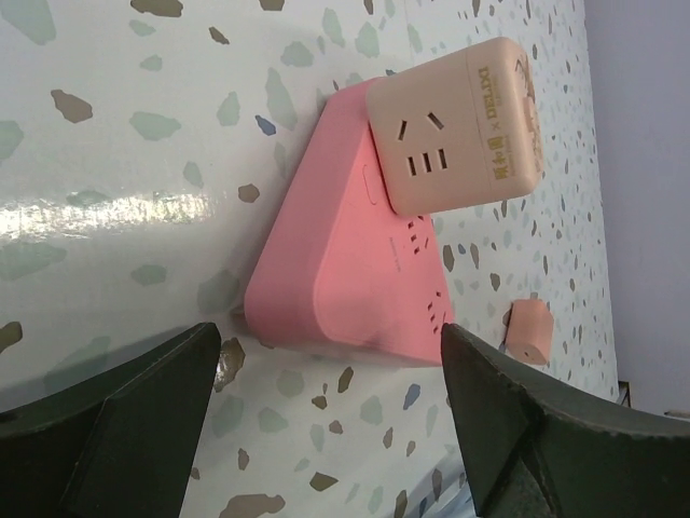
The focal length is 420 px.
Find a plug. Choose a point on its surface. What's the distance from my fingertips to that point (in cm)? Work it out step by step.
Where the fingertips would meet: at (328, 332), depth ≈ 14.8 cm
Plug: at (528, 329), depth ≈ 34.3 cm
Ahead = object depth − fingertip depth = 34.3 − 14.8 = 19.5 cm
Right of the fingertips ≈ 15.3 cm
Down from the fingertips ≈ 3.1 cm
Straight-line distance = √(ahead² + right² + down²) = √(19.5² + 15.3² + 3.1²) = 25.0 cm
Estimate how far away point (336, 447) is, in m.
0.204
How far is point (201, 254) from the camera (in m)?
0.156
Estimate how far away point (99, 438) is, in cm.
7.6
